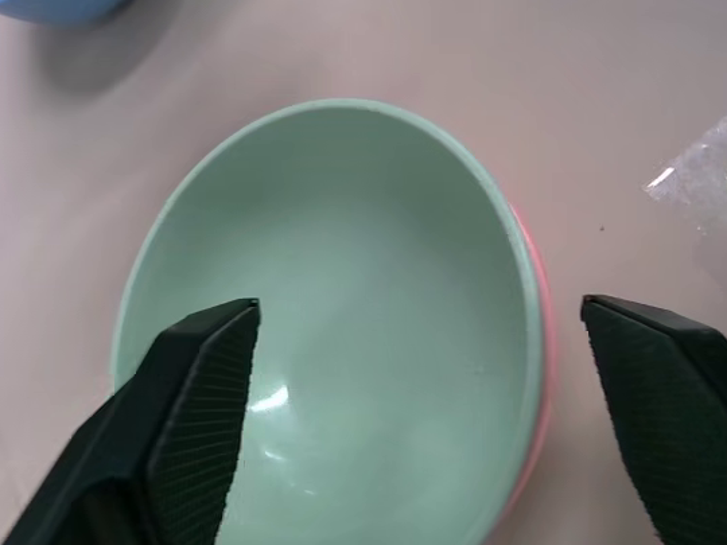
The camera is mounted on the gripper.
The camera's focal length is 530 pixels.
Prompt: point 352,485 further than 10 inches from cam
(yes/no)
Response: no

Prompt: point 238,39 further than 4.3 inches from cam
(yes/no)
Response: yes

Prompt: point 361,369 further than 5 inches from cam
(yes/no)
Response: yes

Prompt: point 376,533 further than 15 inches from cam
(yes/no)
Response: no

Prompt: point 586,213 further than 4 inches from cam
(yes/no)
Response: yes

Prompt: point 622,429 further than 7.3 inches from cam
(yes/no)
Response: no

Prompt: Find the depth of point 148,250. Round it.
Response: 7 inches

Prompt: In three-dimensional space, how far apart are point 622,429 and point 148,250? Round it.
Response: 6 inches

